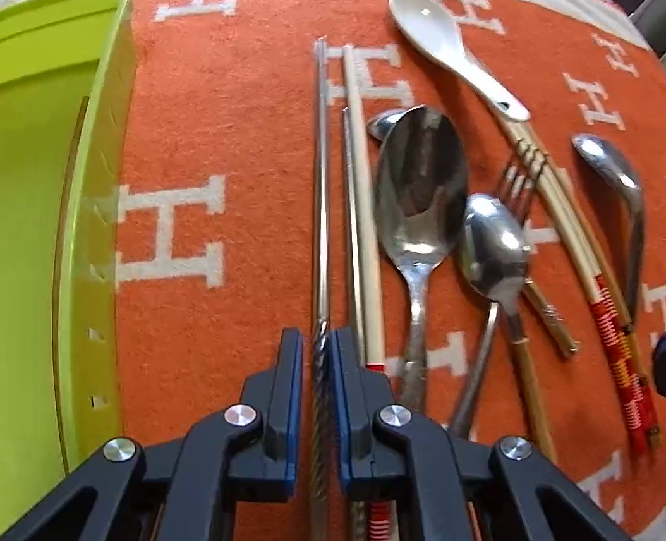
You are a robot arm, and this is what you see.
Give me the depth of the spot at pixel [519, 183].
The spot at pixel [519, 183] sits about 16.8 centimetres away.

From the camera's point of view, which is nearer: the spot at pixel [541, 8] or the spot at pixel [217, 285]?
The spot at pixel [217, 285], by the look of it.

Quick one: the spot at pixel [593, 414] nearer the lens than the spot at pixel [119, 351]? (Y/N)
N.

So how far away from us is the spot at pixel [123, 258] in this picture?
Depth: 12.9 centimetres.

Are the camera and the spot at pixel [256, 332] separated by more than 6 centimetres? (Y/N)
Y.

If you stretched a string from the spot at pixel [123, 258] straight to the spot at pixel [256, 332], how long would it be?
Around 5.7 centimetres, point to point.

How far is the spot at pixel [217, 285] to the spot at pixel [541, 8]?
Roughly 32.6 centimetres.

